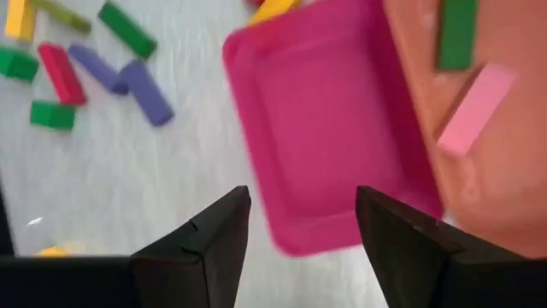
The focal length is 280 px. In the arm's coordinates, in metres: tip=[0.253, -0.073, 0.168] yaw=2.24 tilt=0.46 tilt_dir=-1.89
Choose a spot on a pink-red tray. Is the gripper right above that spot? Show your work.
Pink-red tray: pixel (325, 120)
Going straight down, the gripper lands at: (330, 178)
Gap right in the picture ≈ -0.005 m
Gap up in the picture ≈ 0.056 m
Picture right, in the arm's axes = (cos(yaw), sin(yaw)) = (cos(2.24), sin(2.24)) = (-0.620, 0.784)
Picture up, in the arm's axes = (-sin(yaw), cos(yaw)) = (-0.784, -0.620)
Move = gap right × picture right + gap up × picture up = -0.005 × (-0.620, 0.784) + 0.056 × (-0.784, -0.620) = (-0.041, -0.039) m
New position = tip + move = (0.253, -0.073) + (-0.041, -0.039) = (0.212, -0.112) m
Length of the move = √((-0.041)² + (-0.039)²) = 0.057 m
Lined up (within 0.02 m)? 0.057 ≥ 0.02, so no
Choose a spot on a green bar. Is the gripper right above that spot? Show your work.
Green bar: pixel (456, 34)
Going straight down, the gripper lands at: (330, 178)
Gap right in the picture ≈ 0.104 m
Gap up in the picture ≈ 0.122 m
Picture right, in the arm's axes = (cos(yaw), sin(yaw)) = (cos(2.24), sin(2.24)) = (-0.620, 0.784)
Picture up, in the arm's axes = (-sin(yaw), cos(yaw)) = (-0.784, -0.620)
Move = gap right × picture right + gap up × picture up = 0.104 × (-0.620, 0.784) + 0.122 × (-0.784, -0.620) = (-0.160, 0.006) m
New position = tip + move = (0.253, -0.073) + (-0.160, 0.006) = (0.093, -0.067) m
Length of the move = √((-0.160)² + 0.006²) = 0.160 m
Lined up (within 0.02 m)? 0.160 ≥ 0.02, so no
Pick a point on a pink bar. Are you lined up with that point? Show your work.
Pink bar: pixel (476, 108)
Going straight down, the gripper lands at: (330, 178)
Gap right in the picture ≈ 0.118 m
Gap up in the picture ≈ 0.060 m
Picture right, in the arm's axes = (cos(yaw), sin(yaw)) = (cos(2.24), sin(2.24)) = (-0.620, 0.784)
Picture up, in the arm's axes = (-sin(yaw), cos(yaw)) = (-0.784, -0.620)
Move = gap right × picture right + gap up × picture up = 0.118 × (-0.620, 0.784) + 0.060 × (-0.784, -0.620) = (-0.120, 0.055) m
New position = tip + move = (0.253, -0.073) + (-0.120, 0.055) = (0.133, -0.018) m
Length of the move = √((-0.120)² + 0.055²) = 0.132 m
Lined up (within 0.02 m)? 0.132 ≥ 0.02, so no
